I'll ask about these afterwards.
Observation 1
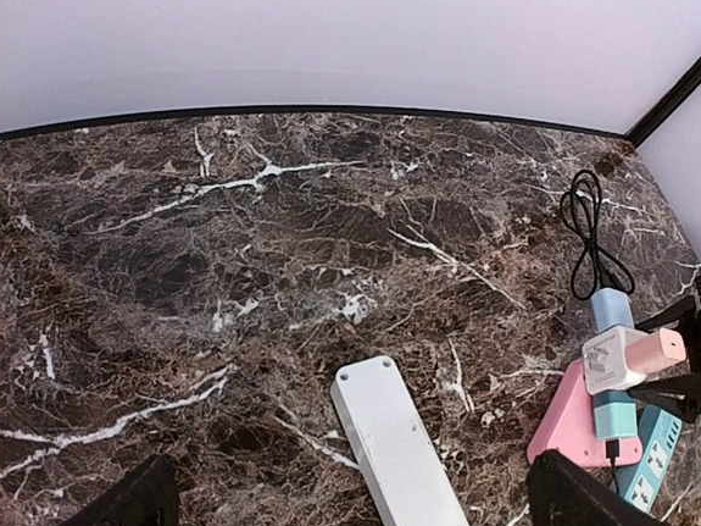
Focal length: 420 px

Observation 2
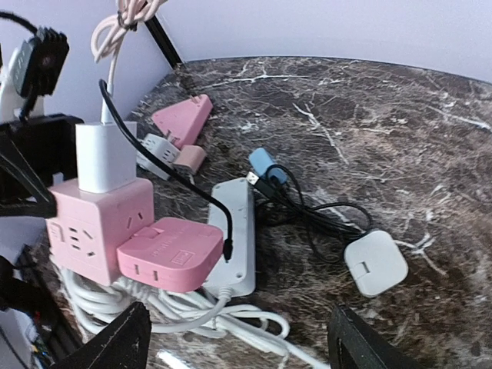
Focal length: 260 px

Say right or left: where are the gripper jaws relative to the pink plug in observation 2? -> Right.
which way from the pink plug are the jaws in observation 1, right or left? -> Left.
